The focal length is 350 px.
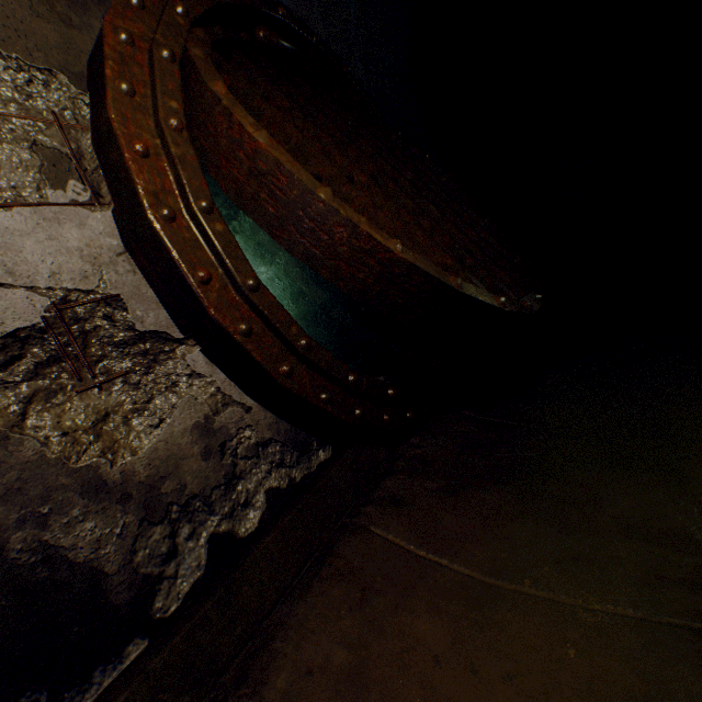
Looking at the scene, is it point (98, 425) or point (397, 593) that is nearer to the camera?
point (98, 425)

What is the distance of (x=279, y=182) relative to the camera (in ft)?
4.27

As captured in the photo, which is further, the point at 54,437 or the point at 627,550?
the point at 627,550

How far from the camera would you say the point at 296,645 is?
1.24 m

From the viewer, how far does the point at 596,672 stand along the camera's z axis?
1045 millimetres

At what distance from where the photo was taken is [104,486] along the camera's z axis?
1.17 meters

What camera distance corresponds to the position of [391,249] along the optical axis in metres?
1.32

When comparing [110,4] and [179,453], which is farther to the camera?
[110,4]

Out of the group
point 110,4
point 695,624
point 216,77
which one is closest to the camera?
point 695,624

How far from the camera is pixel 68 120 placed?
1.37m

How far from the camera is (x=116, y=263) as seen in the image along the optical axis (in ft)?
4.54

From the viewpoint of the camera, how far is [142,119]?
136cm

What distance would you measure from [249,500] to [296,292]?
3517 millimetres

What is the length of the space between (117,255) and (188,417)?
0.70 m

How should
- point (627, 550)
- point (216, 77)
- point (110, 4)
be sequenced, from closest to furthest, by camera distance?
point (627, 550) → point (216, 77) → point (110, 4)

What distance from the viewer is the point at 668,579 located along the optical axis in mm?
1207

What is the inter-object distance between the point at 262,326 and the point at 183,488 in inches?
28.1

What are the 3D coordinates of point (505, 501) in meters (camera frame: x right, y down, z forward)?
(0.79, 0.77, 1.80)

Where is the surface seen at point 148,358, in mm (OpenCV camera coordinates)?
(-798, 28, 1384)

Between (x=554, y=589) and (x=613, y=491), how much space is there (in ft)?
2.04

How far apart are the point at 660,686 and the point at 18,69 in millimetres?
2851

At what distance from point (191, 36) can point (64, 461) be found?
187cm

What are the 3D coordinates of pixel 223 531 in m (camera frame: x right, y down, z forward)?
(-0.52, 0.73, 1.42)
